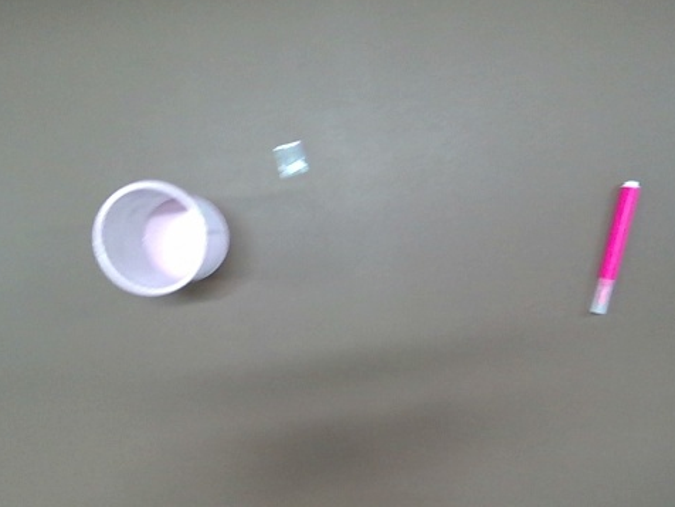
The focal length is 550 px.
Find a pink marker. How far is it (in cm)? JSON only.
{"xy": [628, 196], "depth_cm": 52.8}
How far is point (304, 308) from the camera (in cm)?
54.7
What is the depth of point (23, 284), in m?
0.536
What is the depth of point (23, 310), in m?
0.541
